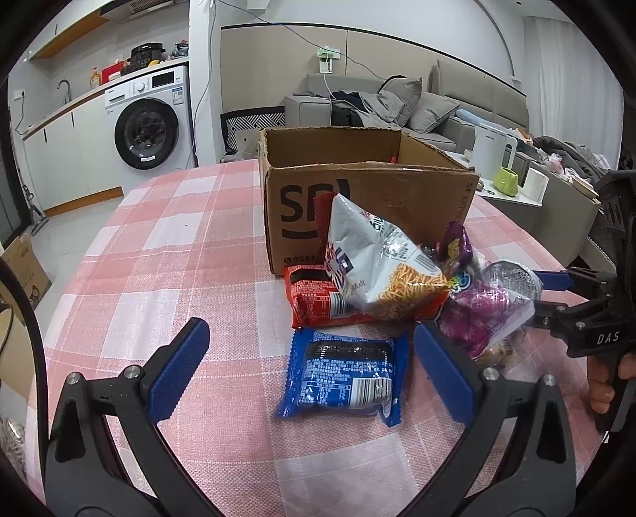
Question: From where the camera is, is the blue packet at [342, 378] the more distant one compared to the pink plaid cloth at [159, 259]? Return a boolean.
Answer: False

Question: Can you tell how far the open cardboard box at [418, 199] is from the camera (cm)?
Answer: 25.5

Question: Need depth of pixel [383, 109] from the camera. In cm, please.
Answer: 182.8

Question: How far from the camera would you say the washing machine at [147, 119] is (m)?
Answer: 1.623

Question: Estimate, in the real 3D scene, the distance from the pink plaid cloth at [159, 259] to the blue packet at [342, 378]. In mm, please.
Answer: 303

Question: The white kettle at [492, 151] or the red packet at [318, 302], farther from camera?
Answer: white kettle

